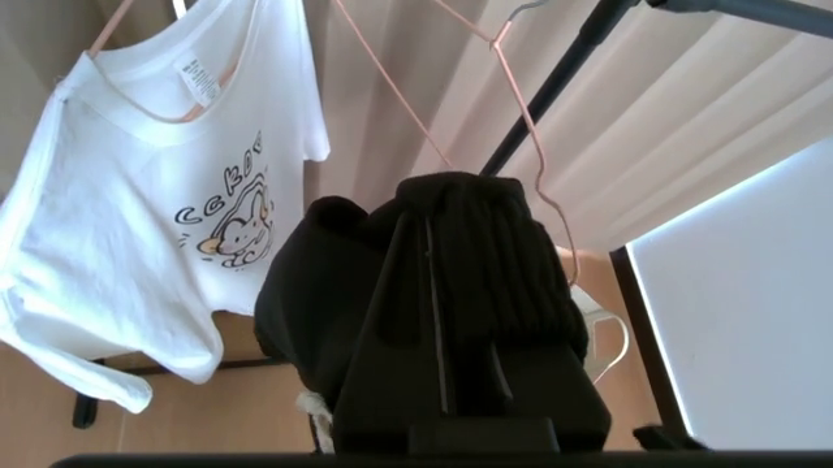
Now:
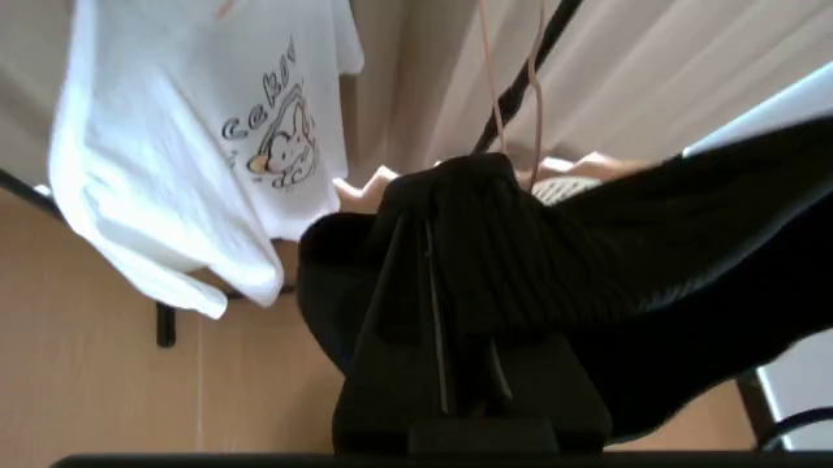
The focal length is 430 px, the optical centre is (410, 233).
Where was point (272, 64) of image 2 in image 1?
[236, 158]
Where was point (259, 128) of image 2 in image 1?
[215, 214]
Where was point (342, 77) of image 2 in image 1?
[307, 162]
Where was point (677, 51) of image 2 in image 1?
[616, 163]
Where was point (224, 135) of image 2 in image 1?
[177, 221]
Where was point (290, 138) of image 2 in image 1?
[246, 223]
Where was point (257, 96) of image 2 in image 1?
[215, 188]
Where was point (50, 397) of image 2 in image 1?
out of view
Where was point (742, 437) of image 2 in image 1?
out of view
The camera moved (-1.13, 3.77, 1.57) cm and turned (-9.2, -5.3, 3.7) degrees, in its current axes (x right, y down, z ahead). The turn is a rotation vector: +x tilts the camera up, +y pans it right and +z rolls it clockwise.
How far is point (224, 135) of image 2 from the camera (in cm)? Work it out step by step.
In image 1: (177, 221)
Lens distortion: small
Corrected for the turn = (177, 221) rotated by (9.2, 5.3, -3.7) degrees = (221, 167)
Parallax in y = 167 - 135 = 32 px
Pixels from centre = 167 - 233 = -66 px
Depth = (focal length * move down - pixels from centre * move ahead) / parallax = (430 * 3.77 - (-66) * 1.57) / 32 = (1621.1 - (-103.62)) / 32 = 1724.72 / 32 = 53.9 cm
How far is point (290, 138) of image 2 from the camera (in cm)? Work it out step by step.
In image 1: (246, 223)
Lens distortion: small
Corrected for the turn = (246, 223) rotated by (9.2, 5.3, -3.7) degrees = (286, 164)
Parallax in y = 164 - 138 = 26 px
Pixels from centre = 164 - 233 = -69 px
Depth = (focal length * move down - pixels from centre * move ahead) / parallax = (430 * 3.77 - (-69) * 1.57) / 26 = (1621.1 - (-108.33)) / 26 = 1729.43 / 26 = 66.5 cm
